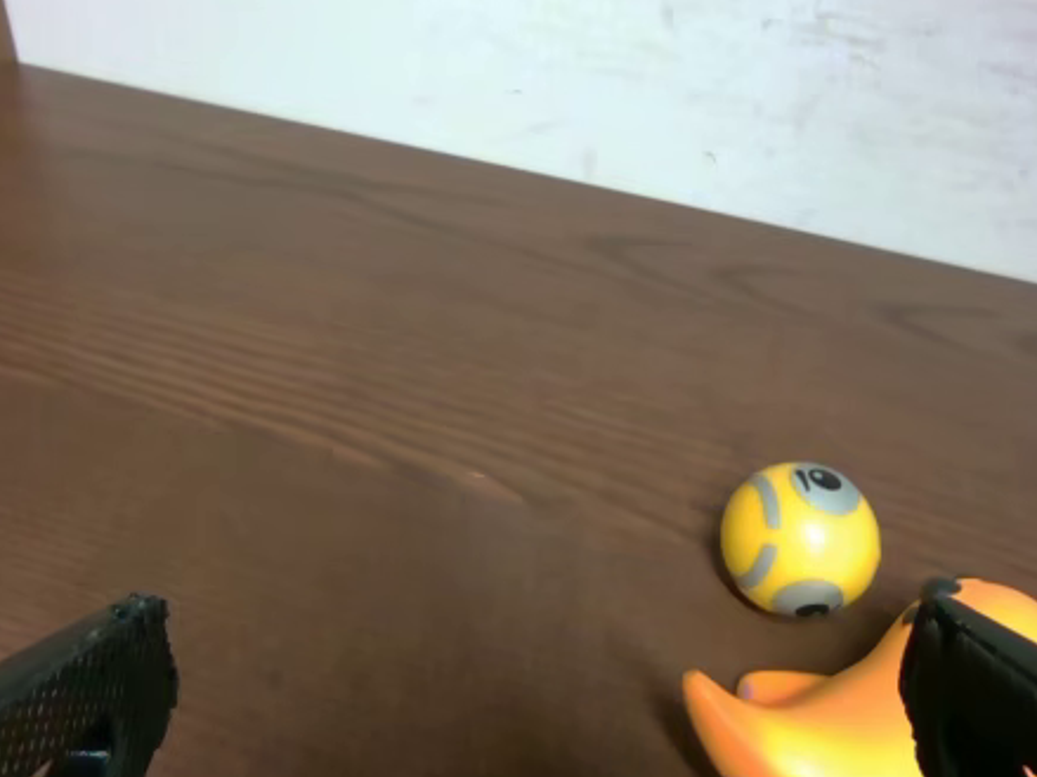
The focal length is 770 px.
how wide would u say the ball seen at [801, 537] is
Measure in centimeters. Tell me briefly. Roughly 5.6 centimetres.
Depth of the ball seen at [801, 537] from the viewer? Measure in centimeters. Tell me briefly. 27.2 centimetres or so.
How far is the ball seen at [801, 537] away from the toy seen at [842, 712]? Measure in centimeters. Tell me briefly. Looks like 7.2 centimetres.
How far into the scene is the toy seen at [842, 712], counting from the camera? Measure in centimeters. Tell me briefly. Close to 21.0 centimetres.
